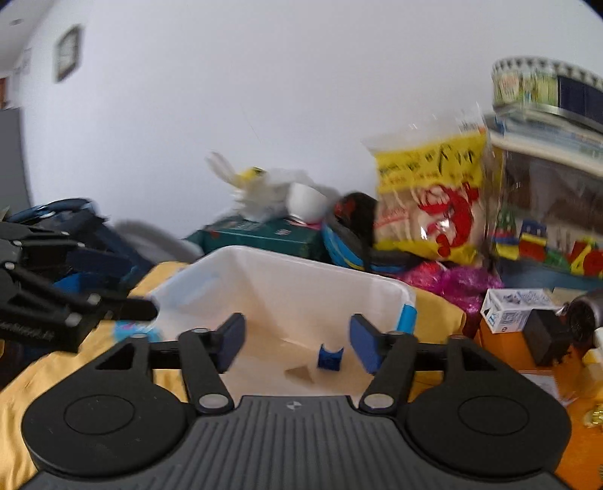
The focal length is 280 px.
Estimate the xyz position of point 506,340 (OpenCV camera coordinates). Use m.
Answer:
(0.255, 0.107, 0.262)

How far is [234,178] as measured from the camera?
0.560m

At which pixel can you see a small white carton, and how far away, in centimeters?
[513, 311], 25.9 centimeters

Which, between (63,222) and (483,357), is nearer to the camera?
(483,357)

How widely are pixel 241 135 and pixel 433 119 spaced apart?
1.607 ft

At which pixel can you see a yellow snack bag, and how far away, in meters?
[433, 204], 0.437 meters

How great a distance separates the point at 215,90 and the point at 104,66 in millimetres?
616

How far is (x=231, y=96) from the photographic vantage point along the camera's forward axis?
0.665 metres

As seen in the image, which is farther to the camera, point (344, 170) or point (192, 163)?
point (192, 163)

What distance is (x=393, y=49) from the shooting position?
1.529 ft

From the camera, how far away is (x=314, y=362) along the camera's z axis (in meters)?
0.378

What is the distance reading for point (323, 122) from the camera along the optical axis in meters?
0.615

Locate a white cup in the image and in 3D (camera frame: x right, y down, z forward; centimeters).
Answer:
(307, 204), at (2.1, -10.7, 60.7)

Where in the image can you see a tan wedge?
(300, 375)

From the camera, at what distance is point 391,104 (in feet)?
1.732

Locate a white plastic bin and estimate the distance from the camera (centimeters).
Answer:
(286, 279), 38.3 centimeters

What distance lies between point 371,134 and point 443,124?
0.170 m

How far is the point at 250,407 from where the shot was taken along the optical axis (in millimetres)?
53

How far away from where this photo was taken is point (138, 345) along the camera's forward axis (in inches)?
3.08

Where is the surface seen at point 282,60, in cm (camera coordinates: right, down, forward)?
(-3.7, -47.4, 57.6)

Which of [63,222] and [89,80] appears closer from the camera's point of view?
[63,222]

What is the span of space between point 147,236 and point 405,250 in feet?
3.199
